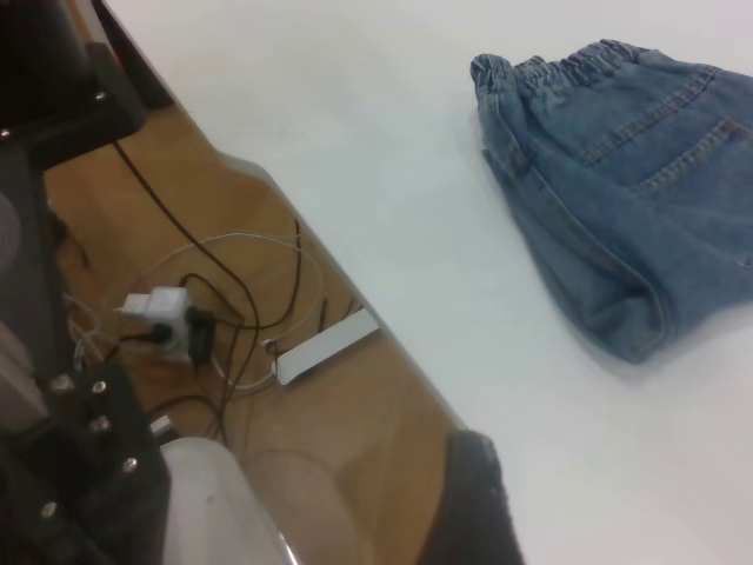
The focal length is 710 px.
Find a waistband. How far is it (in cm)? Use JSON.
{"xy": [534, 77], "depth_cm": 58.5}
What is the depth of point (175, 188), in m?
2.031
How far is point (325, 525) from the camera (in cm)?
131.6
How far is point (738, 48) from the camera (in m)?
0.638
